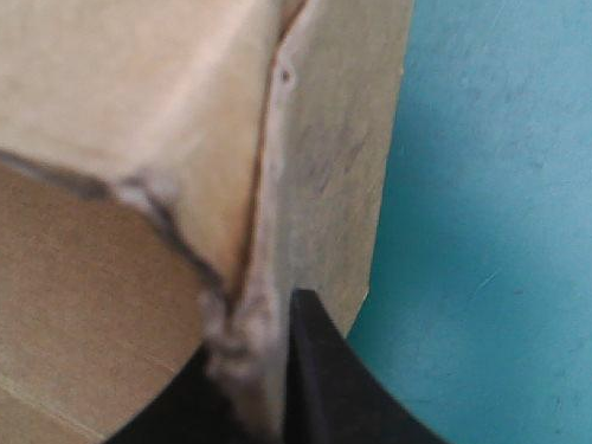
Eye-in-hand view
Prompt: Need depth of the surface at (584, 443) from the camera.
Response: Around 0.256 metres.

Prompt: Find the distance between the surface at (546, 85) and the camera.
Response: Around 0.256 metres.

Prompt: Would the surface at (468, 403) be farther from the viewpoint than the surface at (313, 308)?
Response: Yes.

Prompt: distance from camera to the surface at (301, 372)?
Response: Around 0.090 metres.

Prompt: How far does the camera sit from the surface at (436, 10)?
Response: Around 0.268 metres.

